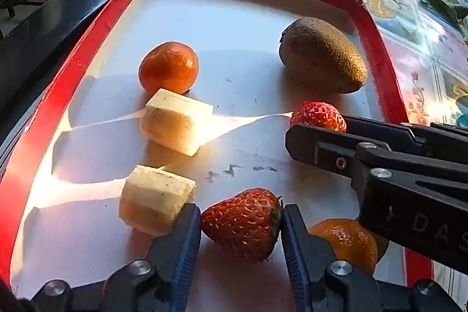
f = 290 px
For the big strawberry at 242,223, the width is 2.5 cm.
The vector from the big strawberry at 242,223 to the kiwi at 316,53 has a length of 11.3 cm.
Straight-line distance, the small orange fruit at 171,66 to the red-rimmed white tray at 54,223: 9.8 cm.
